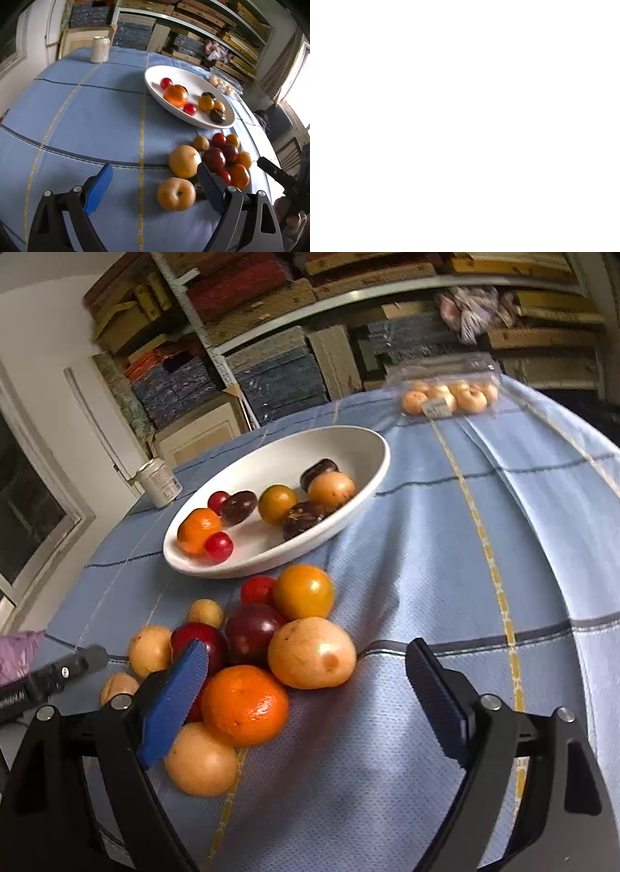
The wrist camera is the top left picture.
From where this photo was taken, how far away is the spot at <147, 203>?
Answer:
It's about 0.124 m away.
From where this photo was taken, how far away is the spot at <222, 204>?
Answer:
It's about 0.060 m away.
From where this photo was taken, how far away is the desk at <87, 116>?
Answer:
It's about 0.175 m away.
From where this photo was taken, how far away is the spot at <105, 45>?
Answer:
It's about 0.272 m away.
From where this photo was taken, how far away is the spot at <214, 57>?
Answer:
It's about 1.008 m away.
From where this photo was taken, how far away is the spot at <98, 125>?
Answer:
It's about 0.171 m away.
